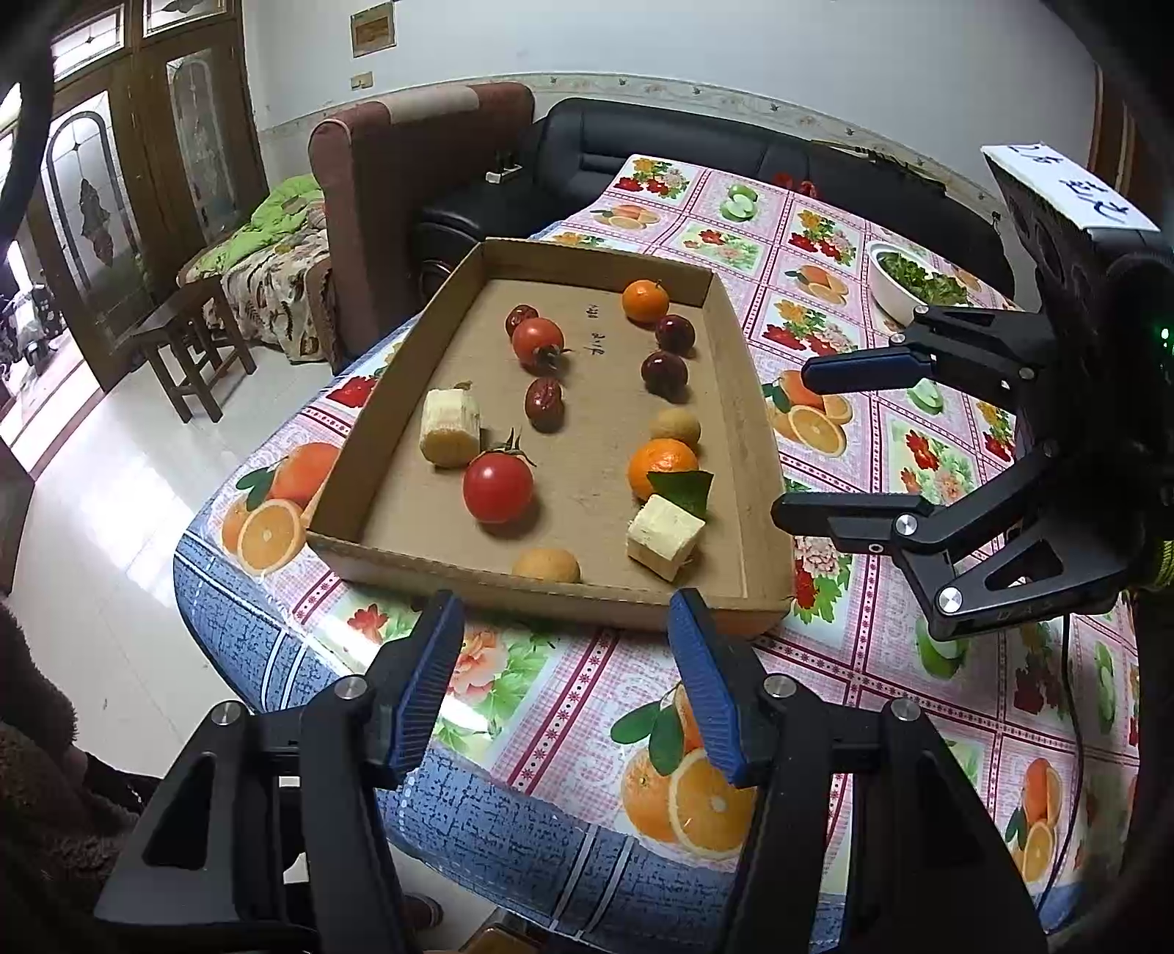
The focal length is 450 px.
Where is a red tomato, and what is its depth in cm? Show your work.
Position in the image: (499, 481)
Endpoints: (498, 451), (498, 523)
Size in pixels = 523 - 451 = 72 px
Physical size ~ 3.2 cm
Depth = focal length * physical size / size in pixels = 450 * 3.2 / 72 = 20.0 cm
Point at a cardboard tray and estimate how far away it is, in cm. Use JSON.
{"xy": [393, 525], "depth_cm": 21.1}
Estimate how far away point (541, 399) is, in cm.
24.4
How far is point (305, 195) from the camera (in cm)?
165.0
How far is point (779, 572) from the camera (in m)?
0.176
